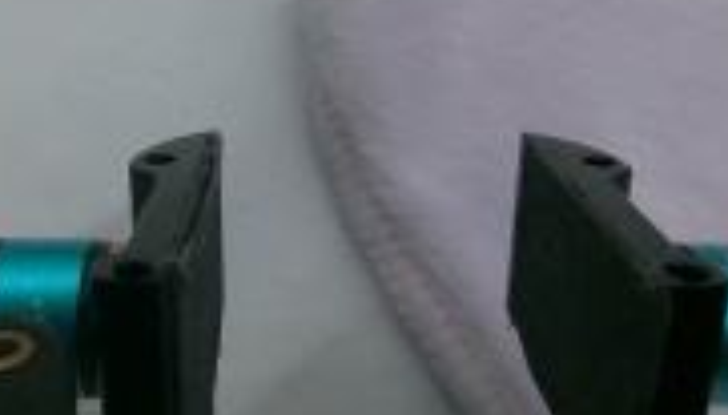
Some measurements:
How far does the camera sit from point 665,408?
1: 0.076 meters
2: 0.017 meters
3: 0.036 meters
Answer:
1: 0.076 meters
How far does the camera sit from point 500,10?
1: 0.145 meters
2: 0.288 meters
3: 0.204 meters
4: 0.102 meters
Answer:
1: 0.145 meters
How far does the camera sit from point 617,320?
1: 0.045 meters
2: 0.080 meters
Answer:
2: 0.080 meters
How far does the camera sit from point 303,199?
1: 0.048 meters
2: 0.079 meters
3: 0.130 meters
Answer:
3: 0.130 meters
